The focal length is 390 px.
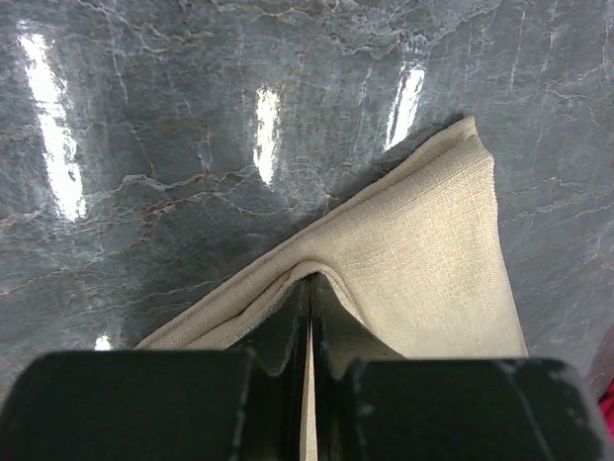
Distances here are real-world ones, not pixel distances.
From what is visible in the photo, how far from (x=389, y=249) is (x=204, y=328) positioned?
76 mm

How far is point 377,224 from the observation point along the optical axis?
14.2cm

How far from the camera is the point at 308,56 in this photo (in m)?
0.12

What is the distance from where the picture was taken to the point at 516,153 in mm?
165

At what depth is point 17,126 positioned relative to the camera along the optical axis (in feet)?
0.33

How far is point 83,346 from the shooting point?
14.0 cm

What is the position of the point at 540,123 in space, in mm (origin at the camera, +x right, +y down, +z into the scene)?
(98, -45, 160)

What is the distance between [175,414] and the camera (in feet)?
0.10

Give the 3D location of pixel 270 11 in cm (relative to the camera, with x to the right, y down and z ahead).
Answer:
(-1.0, -6.0, 10.6)

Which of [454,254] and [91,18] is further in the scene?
[454,254]

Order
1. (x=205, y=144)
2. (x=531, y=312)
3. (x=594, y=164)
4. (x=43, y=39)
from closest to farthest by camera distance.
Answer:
(x=43, y=39)
(x=205, y=144)
(x=594, y=164)
(x=531, y=312)

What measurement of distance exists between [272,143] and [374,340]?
7.1 cm

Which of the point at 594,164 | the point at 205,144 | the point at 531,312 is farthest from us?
the point at 531,312

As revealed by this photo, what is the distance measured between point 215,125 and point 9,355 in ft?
0.35

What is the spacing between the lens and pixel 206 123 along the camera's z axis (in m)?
0.12

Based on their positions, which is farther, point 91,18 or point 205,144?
point 205,144

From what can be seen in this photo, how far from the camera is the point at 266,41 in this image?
0.360ft

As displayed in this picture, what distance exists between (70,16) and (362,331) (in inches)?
4.01

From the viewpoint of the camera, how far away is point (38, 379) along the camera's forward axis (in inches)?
1.29

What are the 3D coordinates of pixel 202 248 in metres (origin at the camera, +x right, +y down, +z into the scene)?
(-0.037, 0.006, 0.136)

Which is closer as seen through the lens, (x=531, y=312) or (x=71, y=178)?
(x=71, y=178)

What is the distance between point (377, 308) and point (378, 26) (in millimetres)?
108
